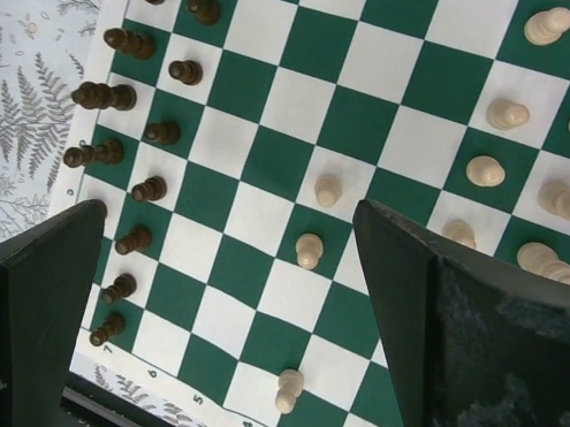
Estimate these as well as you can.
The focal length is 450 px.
In the image, should the green-and-white chequered board at (357,55) move up or down to reach the small cream turned pawn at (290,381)?
=> down
Is the gripper to the right or left of the small cream turned pawn in the image?
=> left
Answer left or right: which side of the green-and-white chequered board at (357,55) is the hand on in the photo?
=> left
